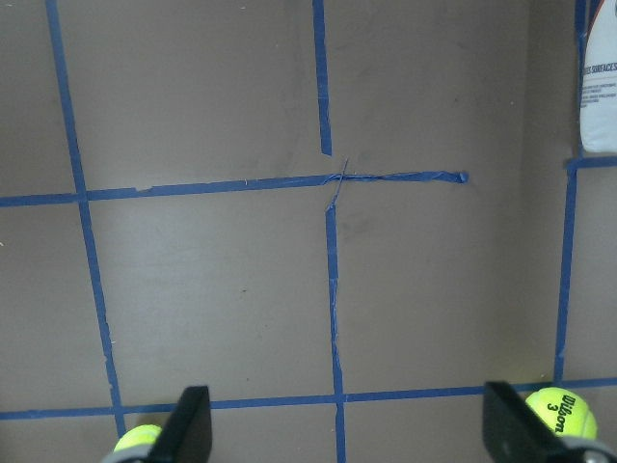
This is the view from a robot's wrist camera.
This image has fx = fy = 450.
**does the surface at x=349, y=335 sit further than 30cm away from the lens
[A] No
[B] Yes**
B

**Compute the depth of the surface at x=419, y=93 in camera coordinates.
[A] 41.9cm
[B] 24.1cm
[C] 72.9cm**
A

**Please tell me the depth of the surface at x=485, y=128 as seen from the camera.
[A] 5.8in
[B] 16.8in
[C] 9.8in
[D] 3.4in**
B

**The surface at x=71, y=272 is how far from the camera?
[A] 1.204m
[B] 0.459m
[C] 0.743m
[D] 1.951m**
B

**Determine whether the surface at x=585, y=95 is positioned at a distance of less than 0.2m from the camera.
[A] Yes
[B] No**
B

